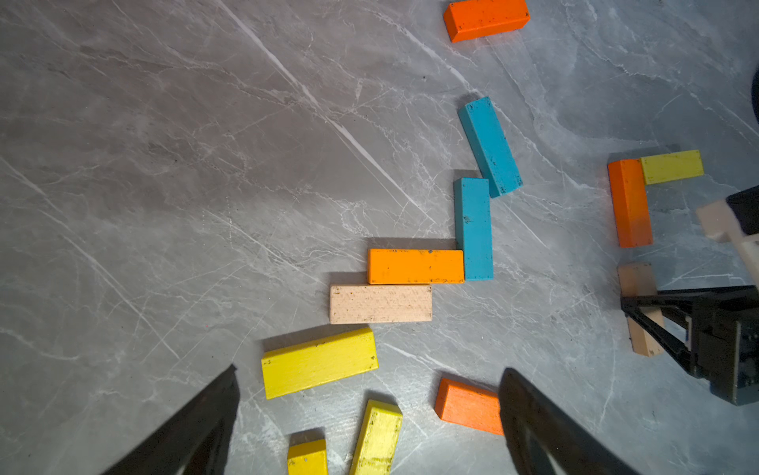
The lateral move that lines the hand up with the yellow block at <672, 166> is 33.9 centimeters right.
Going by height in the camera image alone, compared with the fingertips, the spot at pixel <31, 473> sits lower.
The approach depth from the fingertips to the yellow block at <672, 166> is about 23.6 centimeters.
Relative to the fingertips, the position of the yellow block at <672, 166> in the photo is higher.
